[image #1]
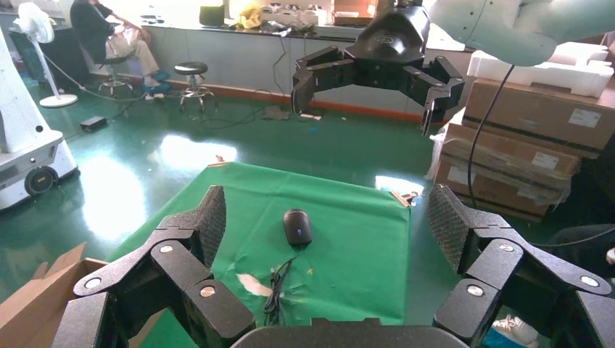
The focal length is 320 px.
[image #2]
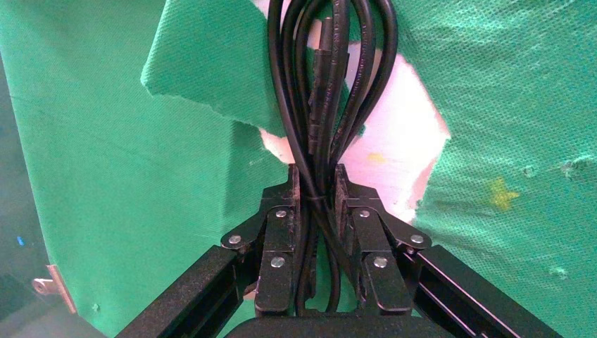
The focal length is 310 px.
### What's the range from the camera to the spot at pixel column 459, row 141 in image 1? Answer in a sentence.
The distance between the lens and the spot at pixel column 459, row 141 in image 1 is 6 ft.

